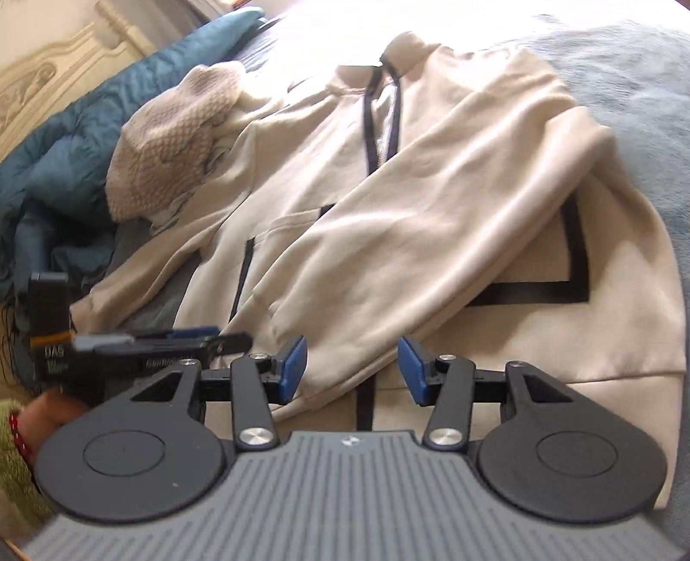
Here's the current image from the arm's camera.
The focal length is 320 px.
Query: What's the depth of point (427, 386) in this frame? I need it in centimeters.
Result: 8.4
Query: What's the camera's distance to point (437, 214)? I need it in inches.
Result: 10.1
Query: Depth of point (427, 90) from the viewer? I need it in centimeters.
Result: 34.5
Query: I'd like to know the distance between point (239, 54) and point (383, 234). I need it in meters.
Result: 1.113
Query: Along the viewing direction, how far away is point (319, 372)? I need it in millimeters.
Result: 239
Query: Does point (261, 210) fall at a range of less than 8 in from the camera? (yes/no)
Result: No.
